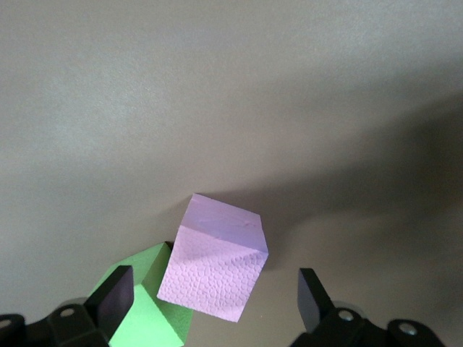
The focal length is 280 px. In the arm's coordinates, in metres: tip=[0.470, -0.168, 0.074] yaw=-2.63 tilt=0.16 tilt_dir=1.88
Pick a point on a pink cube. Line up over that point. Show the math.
Pink cube: at (213, 265)
Spot straight below the gripper: (218, 266)
Gap right in the image ≈ -0.004 m
Gap up in the image ≈ 0.000 m
Image right, in the arm's axes = (cos(yaw), sin(yaw)) = (cos(-2.63), sin(-2.63)) = (-0.872, -0.490)
Image up, in the arm's axes = (-sin(yaw), cos(yaw)) = (0.490, -0.872)
Move = gap right × image right + gap up × image up = -0.004 × (-0.872, -0.490) + 0.000 × (0.490, -0.872) = (0.003, 0.002) m
Goal = tip + move = (0.470, -0.168) + (0.003, 0.002) = (0.473, -0.166) m
Distance to move = √(0.003² + 0.002²) = 0.004 m
Already lined up (within 0.02 m)? 0.004 < 0.02, so yes
